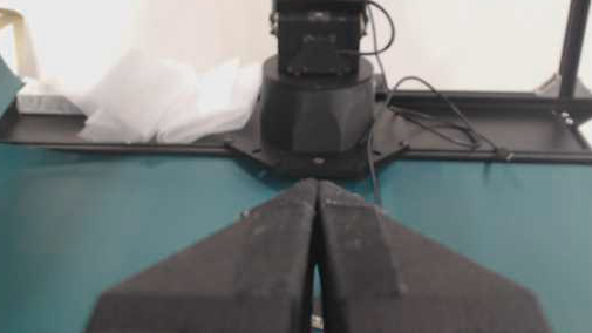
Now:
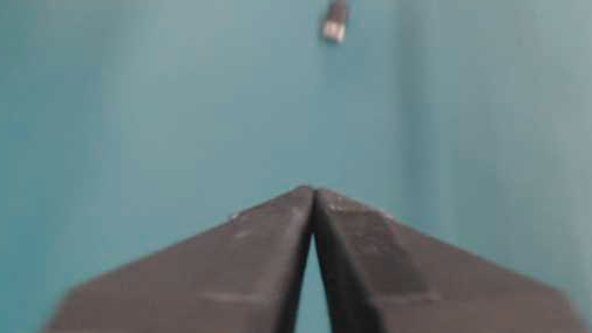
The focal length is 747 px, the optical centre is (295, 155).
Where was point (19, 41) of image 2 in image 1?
[41, 322]
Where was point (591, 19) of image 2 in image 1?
[544, 296]
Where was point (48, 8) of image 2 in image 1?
[68, 294]
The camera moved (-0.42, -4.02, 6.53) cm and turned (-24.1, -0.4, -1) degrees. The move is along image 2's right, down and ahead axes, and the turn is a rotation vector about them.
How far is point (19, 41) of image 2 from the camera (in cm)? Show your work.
Match in image 1: (41, 322)
Lens distortion: small
With the camera's turn undone = (41, 322) rotated by (24.1, 0.4, 1) degrees = (48, -1)
Disparity in y = -1 − 41 = -42 px
Pixels from centre = -1 − 155 = -156 px
Depth = (focal length × move down − pixels from centre × move ahead) ÷ disparity = (747 × (-4.02) − (-156) × 6.53) ÷ (-42) = (-3002.94 − (-1018.68)) ÷ (-42) = -1984.26 ÷ (-42) = 47.2 cm
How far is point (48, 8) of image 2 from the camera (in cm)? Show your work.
Match in image 1: (68, 294)
Lens distortion: small
With the camera's turn undone = (68, 294) rotated by (24.1, 0.4, 1) degrees = (71, -29)
Disparity in y = -29 − 8 = -37 px
Pixels from centre = -29 − 155 = -184 px
Depth = (focal length × move down − pixels from centre × move ahead) ÷ disparity = (747 × (-4.02) − (-184) × 6.53) ÷ (-37) = (-3002.94 − (-1201.52)) ÷ (-37) = -1801.42 ÷ (-37) = 48.7 cm
